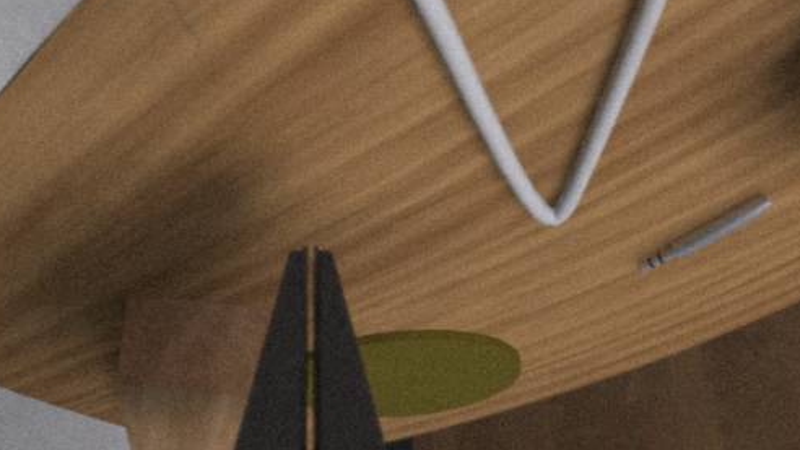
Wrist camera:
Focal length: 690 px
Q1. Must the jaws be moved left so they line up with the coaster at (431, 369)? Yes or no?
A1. No

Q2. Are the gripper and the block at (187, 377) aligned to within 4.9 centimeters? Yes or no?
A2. No

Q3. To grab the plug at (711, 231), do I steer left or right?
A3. right

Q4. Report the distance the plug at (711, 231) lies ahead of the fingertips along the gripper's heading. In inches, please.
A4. 1.3

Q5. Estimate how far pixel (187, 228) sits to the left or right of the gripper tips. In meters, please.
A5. 0.033 to the left

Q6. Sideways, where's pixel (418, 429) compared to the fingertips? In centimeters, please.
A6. 6.0 to the right

